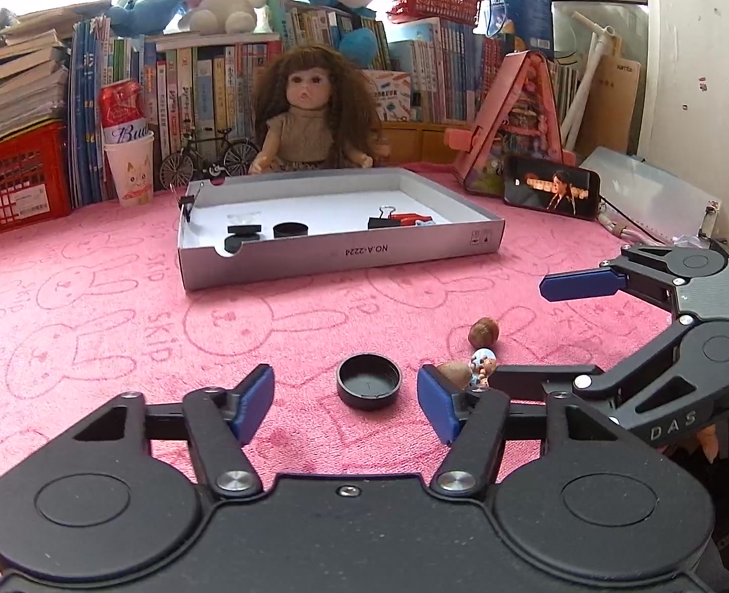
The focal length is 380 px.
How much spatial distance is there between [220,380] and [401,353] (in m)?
0.107

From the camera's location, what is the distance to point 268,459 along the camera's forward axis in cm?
15.4

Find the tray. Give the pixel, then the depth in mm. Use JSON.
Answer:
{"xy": [351, 260], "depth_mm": 307}

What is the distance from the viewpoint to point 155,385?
0.598 ft

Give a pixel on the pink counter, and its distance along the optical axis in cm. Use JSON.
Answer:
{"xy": [99, 326], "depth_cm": 21.8}

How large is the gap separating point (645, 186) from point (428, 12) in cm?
55.5

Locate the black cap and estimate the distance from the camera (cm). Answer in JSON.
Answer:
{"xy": [369, 382], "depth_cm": 19.6}

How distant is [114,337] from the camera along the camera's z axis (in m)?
0.211

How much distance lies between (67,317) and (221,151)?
41.5 centimetres

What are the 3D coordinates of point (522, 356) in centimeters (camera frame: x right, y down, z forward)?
(10.4, 4.0, 23.0)

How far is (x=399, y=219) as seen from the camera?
1.341ft

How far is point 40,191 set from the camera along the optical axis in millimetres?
389

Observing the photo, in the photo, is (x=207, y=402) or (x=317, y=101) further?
(x=317, y=101)

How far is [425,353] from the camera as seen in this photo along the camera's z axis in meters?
0.227

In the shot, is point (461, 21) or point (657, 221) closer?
point (657, 221)

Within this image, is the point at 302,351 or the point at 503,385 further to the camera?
the point at 302,351

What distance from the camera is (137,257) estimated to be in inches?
12.39

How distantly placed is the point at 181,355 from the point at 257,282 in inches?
3.73

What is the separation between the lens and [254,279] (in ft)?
0.923

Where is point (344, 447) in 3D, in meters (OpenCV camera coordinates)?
(-0.009, 0.070, 0.164)
